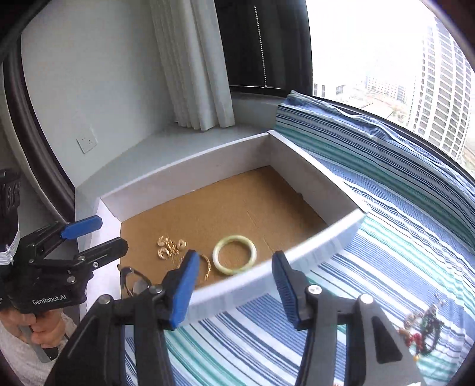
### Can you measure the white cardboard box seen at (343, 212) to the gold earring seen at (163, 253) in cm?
I'd say 34.9 cm.

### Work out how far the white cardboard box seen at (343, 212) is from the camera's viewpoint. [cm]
It's roughly 27.4 cm from the lens.

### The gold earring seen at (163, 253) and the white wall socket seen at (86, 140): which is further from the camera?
The white wall socket, it's more distant.

